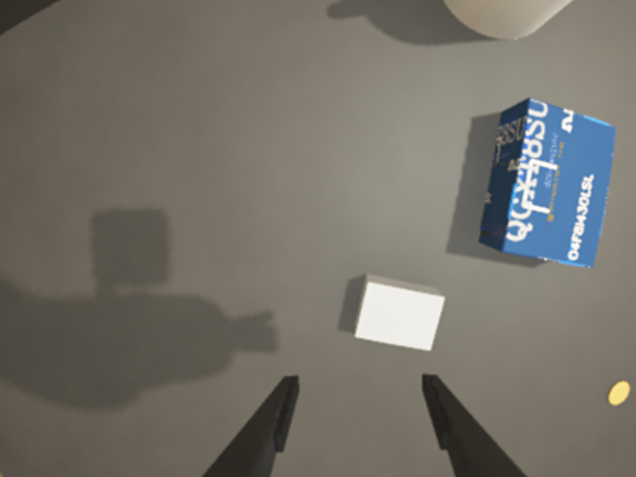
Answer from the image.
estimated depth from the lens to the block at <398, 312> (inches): 8.2
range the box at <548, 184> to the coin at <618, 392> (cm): 18.4
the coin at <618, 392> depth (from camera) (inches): 8.8
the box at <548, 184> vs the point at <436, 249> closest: box at <548, 184>
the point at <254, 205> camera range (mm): 228
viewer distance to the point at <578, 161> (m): 0.171
